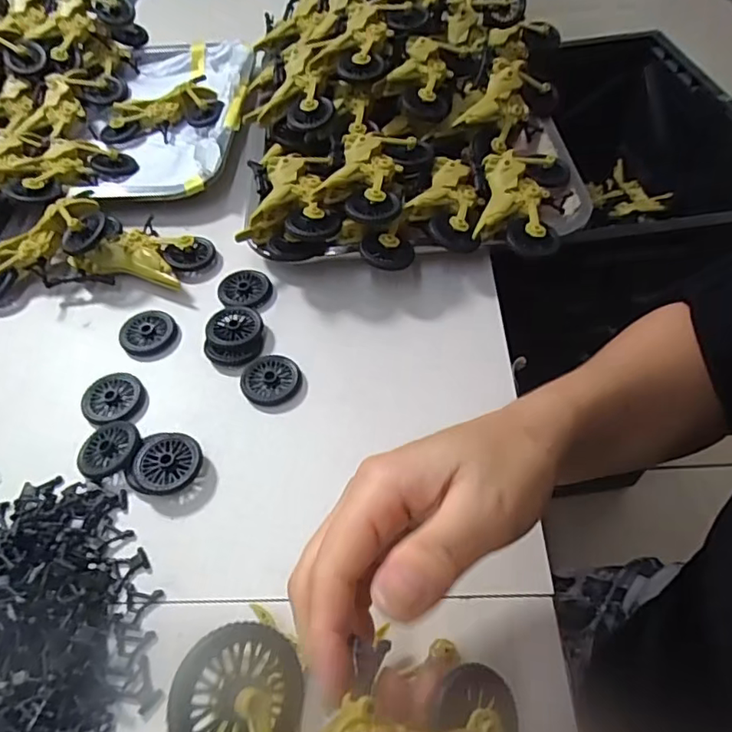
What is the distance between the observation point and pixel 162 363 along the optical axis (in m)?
0.379

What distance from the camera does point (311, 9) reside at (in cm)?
54.4

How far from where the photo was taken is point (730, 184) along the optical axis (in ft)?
2.448

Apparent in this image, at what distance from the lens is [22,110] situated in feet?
1.820

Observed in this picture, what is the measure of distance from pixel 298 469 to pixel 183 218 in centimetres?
26.2

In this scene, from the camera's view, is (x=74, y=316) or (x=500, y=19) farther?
(x=500, y=19)

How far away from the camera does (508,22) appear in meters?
0.537

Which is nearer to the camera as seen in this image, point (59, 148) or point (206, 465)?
point (206, 465)

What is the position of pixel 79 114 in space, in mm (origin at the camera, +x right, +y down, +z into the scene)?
(-276, -242, 549)

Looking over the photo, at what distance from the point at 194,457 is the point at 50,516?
82mm

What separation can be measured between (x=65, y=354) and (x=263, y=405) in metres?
0.150

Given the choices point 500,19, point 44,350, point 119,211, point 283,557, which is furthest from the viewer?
point 500,19

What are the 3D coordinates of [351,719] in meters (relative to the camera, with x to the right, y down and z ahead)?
(-0.004, 0.103, 0.164)

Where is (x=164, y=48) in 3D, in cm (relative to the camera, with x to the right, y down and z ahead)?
(-21.8, -34.3, 61.6)

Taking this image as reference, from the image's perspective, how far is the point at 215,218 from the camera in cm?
47.9

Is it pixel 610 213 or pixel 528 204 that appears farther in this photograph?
pixel 610 213

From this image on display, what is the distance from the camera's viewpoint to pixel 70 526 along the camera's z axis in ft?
1.006

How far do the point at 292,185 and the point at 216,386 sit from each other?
154 mm

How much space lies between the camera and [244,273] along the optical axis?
1.391ft

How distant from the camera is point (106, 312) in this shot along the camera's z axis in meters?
0.415

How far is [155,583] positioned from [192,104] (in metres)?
0.450

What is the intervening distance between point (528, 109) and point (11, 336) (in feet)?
1.516

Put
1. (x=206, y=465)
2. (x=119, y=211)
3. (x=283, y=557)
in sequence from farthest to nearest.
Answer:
(x=119, y=211)
(x=206, y=465)
(x=283, y=557)
